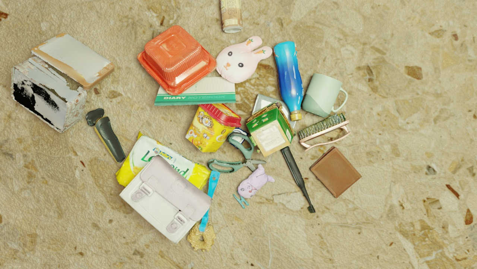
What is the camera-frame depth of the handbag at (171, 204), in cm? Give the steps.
Opposite edges: (137, 174), (195, 223)
Physical size across the view ≈ 20.1 cm
Size in the image = √((195 − 137)² + (223 − 174)²) = 76 px
Focal length ≈ 340 px
Depth = focal length × physical size / size in the image = 340 × 20.1 / 76 = 89.9 cm
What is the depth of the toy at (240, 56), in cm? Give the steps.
Opposite edges: (260, 37), (222, 77)
Physical size across the view ≈ 15.4 cm
Size in the image = √((260 − 222)² + (77 − 37)²) = 55 px
Depth = focal length × physical size / size in the image = 340 × 15.4 / 55 = 95.2 cm
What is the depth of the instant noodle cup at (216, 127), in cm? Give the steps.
Opposite edges: (227, 106), (194, 145)
Physical size across the view ≈ 14.0 cm
Size in the image = √((227 − 194)² + (145 − 106)²) = 51 px
Depth = focal length × physical size / size in the image = 340 × 14.0 / 51 = 93.3 cm
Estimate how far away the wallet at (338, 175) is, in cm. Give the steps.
Opposite edges: (321, 156), (349, 187)
Physical size across the view ≈ 12.3 cm
Size in the image = √((349 − 321)² + (187 − 156)²) = 42 px
Depth = focal length × physical size / size in the image = 340 × 12.3 / 42 = 99.6 cm
